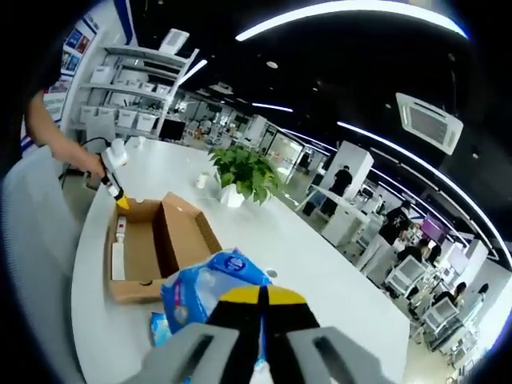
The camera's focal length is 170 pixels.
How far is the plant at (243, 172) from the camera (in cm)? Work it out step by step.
True size: about 18.4 cm
Edge pixels: (236, 188), (253, 151)
Size in pixels = sqrt((253 - 236)^2 + (188 - 151)^2) = 41 px
Distance = focal length * true size / size in pixels = 170 * 18.4 / 41 = 76.3 cm
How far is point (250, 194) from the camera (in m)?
0.79
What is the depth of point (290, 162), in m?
5.90
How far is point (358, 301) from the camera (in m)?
0.57
